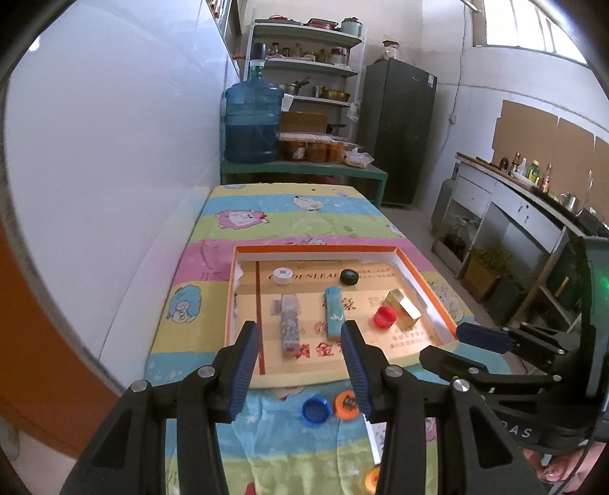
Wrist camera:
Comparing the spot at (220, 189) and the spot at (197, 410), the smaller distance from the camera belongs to the spot at (197, 410).
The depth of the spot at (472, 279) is 45 inches.
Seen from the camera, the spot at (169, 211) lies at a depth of 14 inches.
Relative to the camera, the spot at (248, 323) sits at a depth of 5 inches.
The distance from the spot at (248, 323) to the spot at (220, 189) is 27 inches.
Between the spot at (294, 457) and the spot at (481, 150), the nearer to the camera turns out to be the spot at (294, 457).
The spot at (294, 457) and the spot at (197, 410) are 7 inches apart.
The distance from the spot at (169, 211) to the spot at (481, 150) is 87 inches.
